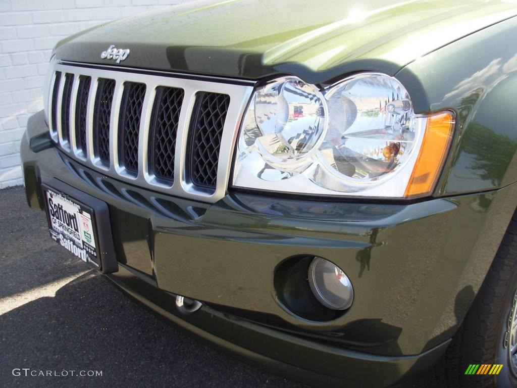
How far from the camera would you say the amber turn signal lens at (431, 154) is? Approximately 141 centimeters.
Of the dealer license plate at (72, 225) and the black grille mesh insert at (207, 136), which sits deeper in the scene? I think the dealer license plate.
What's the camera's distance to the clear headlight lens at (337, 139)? About 147 centimeters from the camera.
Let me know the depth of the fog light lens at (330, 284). I'd say 150 centimeters.
